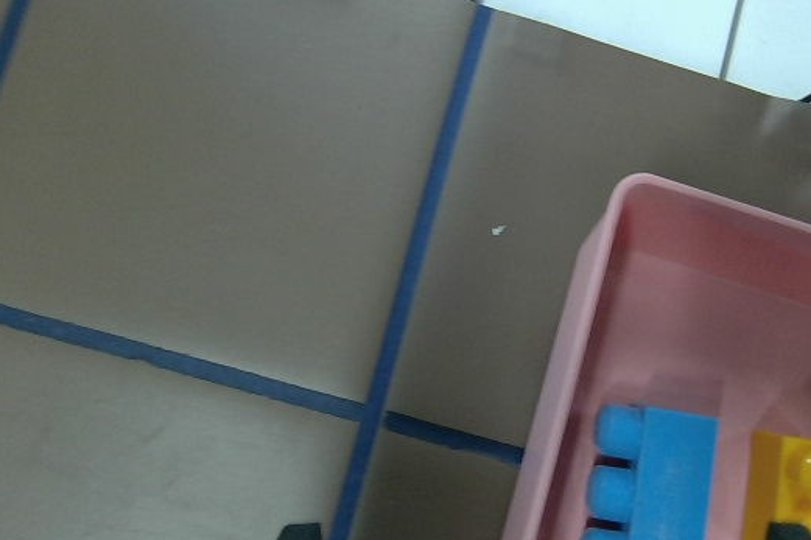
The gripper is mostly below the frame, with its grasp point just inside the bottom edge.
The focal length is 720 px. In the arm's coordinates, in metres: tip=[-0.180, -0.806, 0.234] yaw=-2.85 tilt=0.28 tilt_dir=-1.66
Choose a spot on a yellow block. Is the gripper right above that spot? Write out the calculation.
Yellow block: pixel (802, 478)
Going straight down, the gripper lands at: (475, 444)
Gap right in the image ≈ 0.153 m
Gap up in the image ≈ -0.015 m
Image right, in the arm's axes = (cos(yaw), sin(yaw)) = (cos(-2.85), sin(-2.85)) = (-0.958, -0.287)
Image up, in the arm's axes = (-sin(yaw), cos(yaw)) = (0.287, -0.958)
Move = gap right * image right + gap up * image up = 0.153 * (-0.958, -0.287) + (-0.015) * (0.287, -0.958) = (-0.151, -0.030) m
Goal = tip + move = (-0.180, -0.806) + (-0.151, -0.030) = (-0.331, -0.836) m
Distance to move = sqrt((-0.151)^2 + (-0.030)^2) = 0.154 m
Lined up (within 0.02 m)? 0.154 >= 0.02, so no
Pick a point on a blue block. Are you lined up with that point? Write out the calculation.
Blue block: pixel (660, 497)
Going straight down, the gripper lands at: (475, 444)
Gap right in the image ≈ 0.090 m
Gap up in the image ≈ -0.025 m
Image right, in the arm's axes = (cos(yaw), sin(yaw)) = (cos(-2.85), sin(-2.85)) = (-0.958, -0.287)
Image up, in the arm's axes = (-sin(yaw), cos(yaw)) = (0.287, -0.958)
Move = gap right * image right + gap up * image up = 0.090 * (-0.958, -0.287) + (-0.025) * (0.287, -0.958) = (-0.093, -0.002) m
Goal = tip + move = (-0.180, -0.806) + (-0.093, -0.002) = (-0.273, -0.808) m
Distance to move = sqrt((-0.093)^2 + (-0.002)^2) = 0.093 m
Lined up (within 0.02 m)? 0.093 >= 0.02, so no
